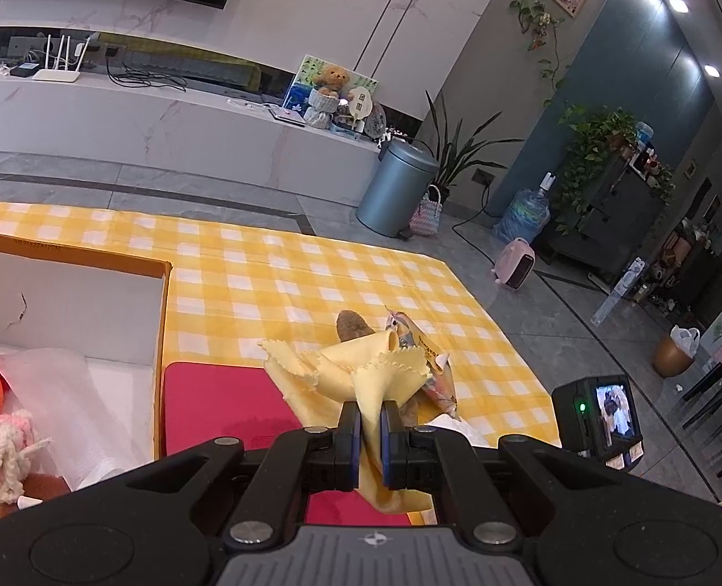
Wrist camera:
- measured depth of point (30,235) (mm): 367
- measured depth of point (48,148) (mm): 1178
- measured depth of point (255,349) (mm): 395
